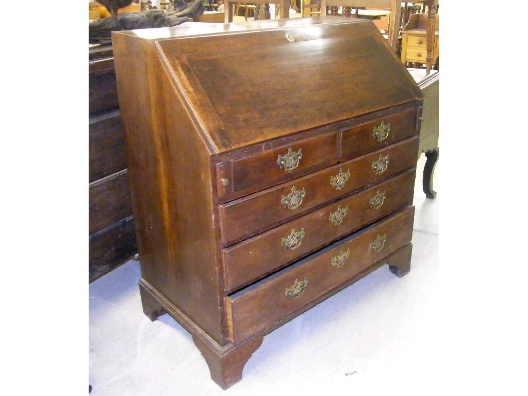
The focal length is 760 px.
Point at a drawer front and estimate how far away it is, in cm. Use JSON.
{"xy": [313, 190], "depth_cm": 266.6}
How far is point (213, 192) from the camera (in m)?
2.394
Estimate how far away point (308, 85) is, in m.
2.649
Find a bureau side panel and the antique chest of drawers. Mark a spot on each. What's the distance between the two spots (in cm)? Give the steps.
Bureau side panel: at (168, 188), depth ≈ 260.3 cm
Antique chest of drawers: at (263, 170), depth ≈ 247.1 cm
Difference in the image plane ≈ 33.2 cm
Depth difference = 260.3 - 247.1 = 13.2 cm
Distance = √(difference in the image plane² + depth difference²) = √(33.2² + 13.2²) = 35.7 cm
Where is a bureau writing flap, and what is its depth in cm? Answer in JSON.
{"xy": [283, 78], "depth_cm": 260.3}
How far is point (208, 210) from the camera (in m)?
2.438
